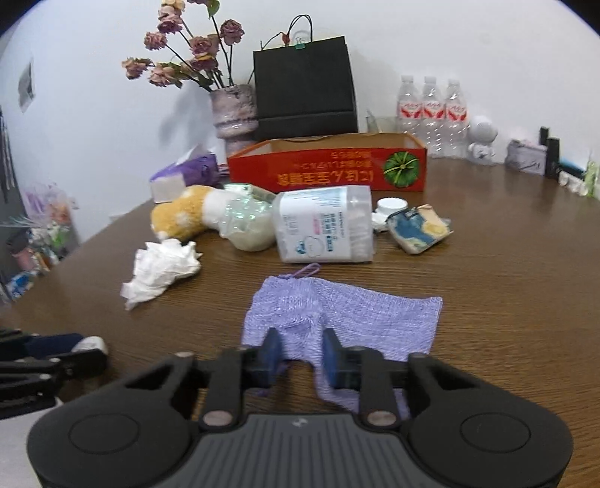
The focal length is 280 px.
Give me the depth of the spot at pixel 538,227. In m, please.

It's about 0.271 metres away.

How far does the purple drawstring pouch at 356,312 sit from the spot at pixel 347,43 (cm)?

Close to 76.4 centimetres.

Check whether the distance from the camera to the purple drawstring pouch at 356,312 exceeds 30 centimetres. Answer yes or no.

No.

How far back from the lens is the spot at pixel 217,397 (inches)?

Estimated at 2.5 inches.

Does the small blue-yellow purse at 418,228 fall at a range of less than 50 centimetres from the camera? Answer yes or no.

Yes.

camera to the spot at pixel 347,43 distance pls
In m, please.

About 0.573 metres from the camera.

